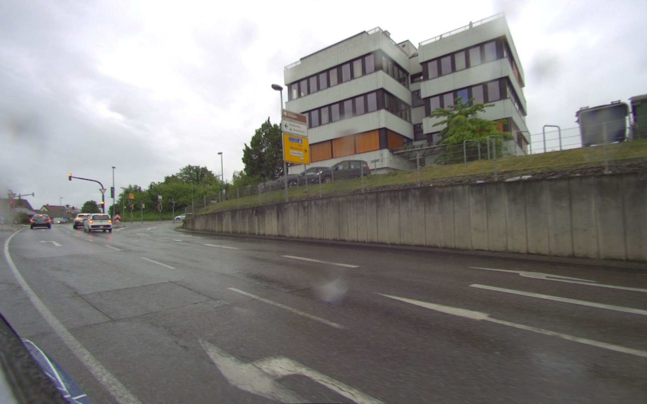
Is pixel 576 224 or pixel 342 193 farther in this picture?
pixel 342 193

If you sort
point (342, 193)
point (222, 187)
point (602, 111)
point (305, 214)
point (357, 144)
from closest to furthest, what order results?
point (602, 111) < point (342, 193) < point (305, 214) < point (357, 144) < point (222, 187)

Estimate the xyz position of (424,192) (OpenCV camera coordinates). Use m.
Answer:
(3.55, -0.27, 11.32)

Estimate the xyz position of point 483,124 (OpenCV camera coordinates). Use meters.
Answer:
(12.02, -5.40, 24.54)

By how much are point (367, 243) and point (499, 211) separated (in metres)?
4.91

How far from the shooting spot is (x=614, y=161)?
864 centimetres

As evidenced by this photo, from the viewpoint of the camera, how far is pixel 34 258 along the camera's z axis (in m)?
11.0

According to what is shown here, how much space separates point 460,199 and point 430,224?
131 cm

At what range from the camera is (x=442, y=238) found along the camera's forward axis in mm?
10792

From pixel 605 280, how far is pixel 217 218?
1993 cm

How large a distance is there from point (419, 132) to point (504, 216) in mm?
23694

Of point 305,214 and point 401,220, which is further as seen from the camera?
point 305,214

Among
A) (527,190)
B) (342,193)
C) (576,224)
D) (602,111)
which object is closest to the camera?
(576,224)

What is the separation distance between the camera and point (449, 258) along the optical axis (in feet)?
33.5

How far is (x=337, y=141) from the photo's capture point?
29888 mm

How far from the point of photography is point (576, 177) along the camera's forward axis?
8.31 meters

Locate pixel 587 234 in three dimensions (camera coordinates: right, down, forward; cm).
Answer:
(649, 78, 813)

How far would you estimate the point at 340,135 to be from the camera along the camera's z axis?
2945 centimetres

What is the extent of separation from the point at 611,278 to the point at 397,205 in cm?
603

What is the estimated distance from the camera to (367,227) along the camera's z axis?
513 inches

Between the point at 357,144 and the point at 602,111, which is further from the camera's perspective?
the point at 357,144

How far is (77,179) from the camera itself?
43115 mm

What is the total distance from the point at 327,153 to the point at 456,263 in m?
21.2
